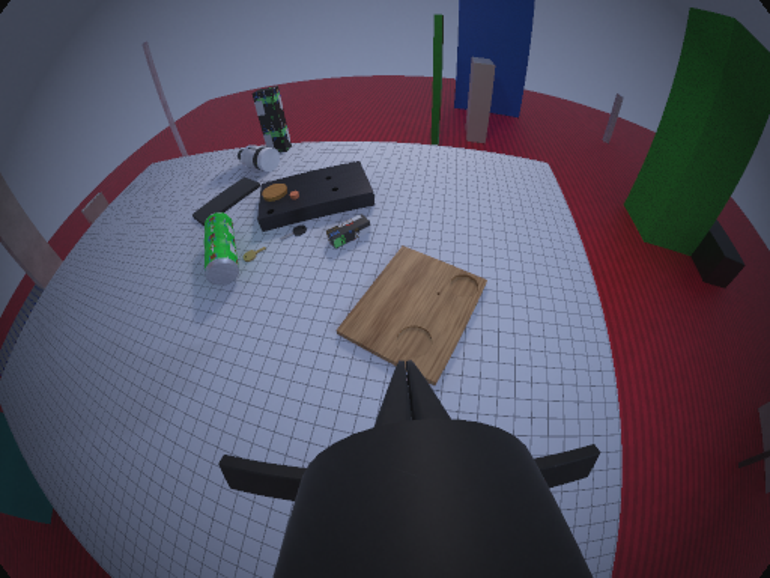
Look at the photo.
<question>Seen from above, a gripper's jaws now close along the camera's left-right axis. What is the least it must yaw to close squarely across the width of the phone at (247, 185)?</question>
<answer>39 degrees</answer>
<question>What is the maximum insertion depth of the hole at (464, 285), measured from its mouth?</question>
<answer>5 mm</answer>
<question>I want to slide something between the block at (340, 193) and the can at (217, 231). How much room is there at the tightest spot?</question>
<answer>45 mm</answer>
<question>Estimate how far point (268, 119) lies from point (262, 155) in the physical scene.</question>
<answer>122 mm</answer>
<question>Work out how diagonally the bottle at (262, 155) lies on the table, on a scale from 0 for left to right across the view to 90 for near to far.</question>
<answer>31 degrees</answer>
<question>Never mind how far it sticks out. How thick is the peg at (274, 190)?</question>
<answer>47 mm</answer>
